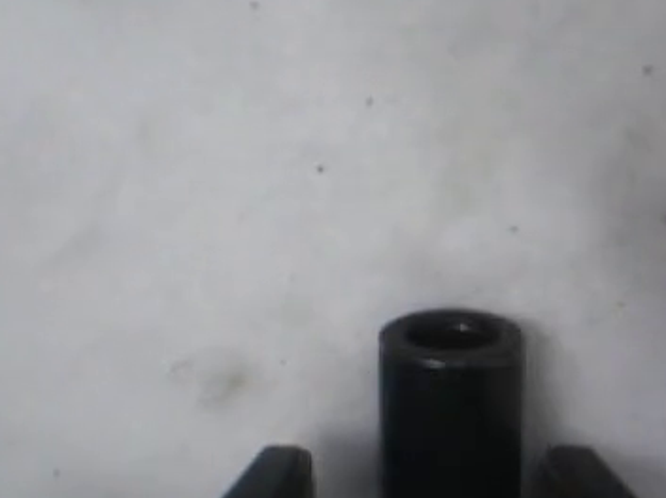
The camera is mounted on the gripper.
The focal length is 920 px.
Input: Using depth, how far is the spot at 193,121 from the black sleeve at 451,461? Use mm. Tell me briefly.
Output: Best guess: 55 millimeters.
Input: How far does the spot at 197,63 sit from the spot at 527,419? Use mm. Answer in a sentence.
Output: I'd say 63 millimeters.
Input: Need depth of the black sleeve at 451,461 from the camera. Use mm. Tell me briefly.
Output: Looks like 105 millimeters.
Input: Camera-to-spot at 642,231 range? Use mm. Answer in a sentence.
Output: The depth is 110 millimeters.
